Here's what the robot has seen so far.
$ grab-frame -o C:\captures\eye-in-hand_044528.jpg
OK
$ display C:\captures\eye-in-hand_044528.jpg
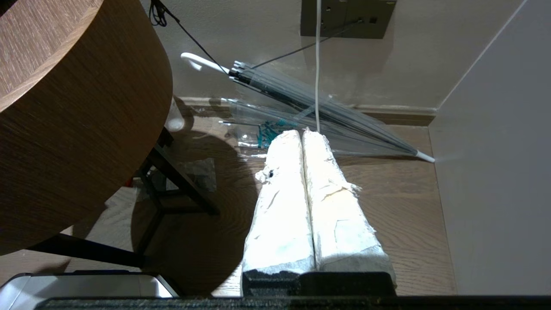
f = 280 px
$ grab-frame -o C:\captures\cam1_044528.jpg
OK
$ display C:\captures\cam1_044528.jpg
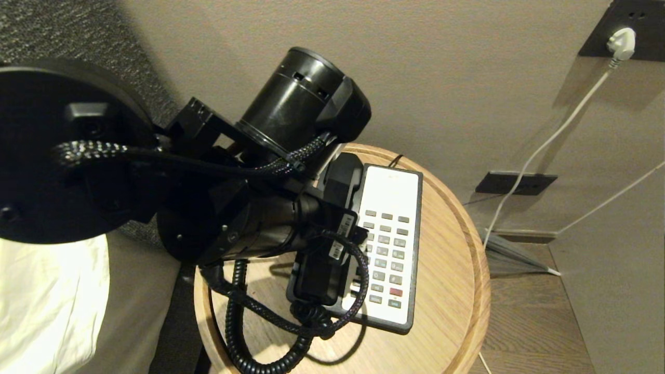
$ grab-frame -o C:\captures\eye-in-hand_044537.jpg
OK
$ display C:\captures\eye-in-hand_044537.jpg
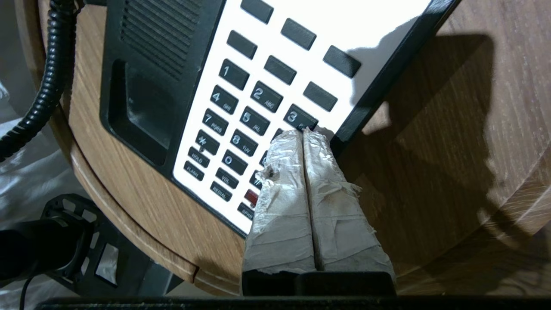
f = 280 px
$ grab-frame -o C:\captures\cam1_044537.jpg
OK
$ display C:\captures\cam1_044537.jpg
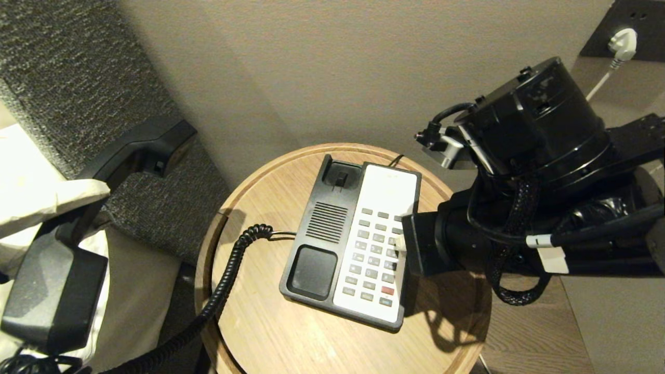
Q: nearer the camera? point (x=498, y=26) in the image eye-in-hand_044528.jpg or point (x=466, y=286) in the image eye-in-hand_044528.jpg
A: Point (x=498, y=26) in the image eye-in-hand_044528.jpg
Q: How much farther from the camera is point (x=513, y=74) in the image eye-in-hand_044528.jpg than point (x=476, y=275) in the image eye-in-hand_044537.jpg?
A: 14.0 inches
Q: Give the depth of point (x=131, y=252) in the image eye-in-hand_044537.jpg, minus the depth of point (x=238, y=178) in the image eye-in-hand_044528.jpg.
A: -13.5 inches
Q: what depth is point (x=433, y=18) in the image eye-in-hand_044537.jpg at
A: Approx. 3.6 inches
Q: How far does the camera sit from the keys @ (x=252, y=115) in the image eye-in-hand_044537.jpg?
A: Approx. 5.3 inches
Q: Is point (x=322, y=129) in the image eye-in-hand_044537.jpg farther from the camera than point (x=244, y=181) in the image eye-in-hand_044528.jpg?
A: No
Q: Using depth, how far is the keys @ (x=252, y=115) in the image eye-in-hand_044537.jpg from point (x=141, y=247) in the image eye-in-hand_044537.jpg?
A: Approx. 7.9 inches
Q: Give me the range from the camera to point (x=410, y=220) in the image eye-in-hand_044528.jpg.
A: Approx. 28.7 inches
